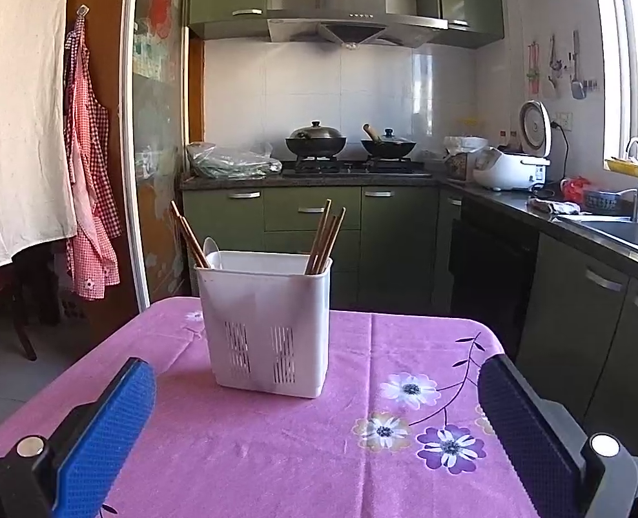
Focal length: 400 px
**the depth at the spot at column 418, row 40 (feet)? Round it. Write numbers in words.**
Seven feet

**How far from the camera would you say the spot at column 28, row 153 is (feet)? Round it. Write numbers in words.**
Three feet

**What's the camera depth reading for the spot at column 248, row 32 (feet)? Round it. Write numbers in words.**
Seven feet

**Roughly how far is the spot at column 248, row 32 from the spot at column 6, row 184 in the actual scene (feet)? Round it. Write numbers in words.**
Five feet

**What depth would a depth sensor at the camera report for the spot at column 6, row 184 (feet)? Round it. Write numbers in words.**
Three feet

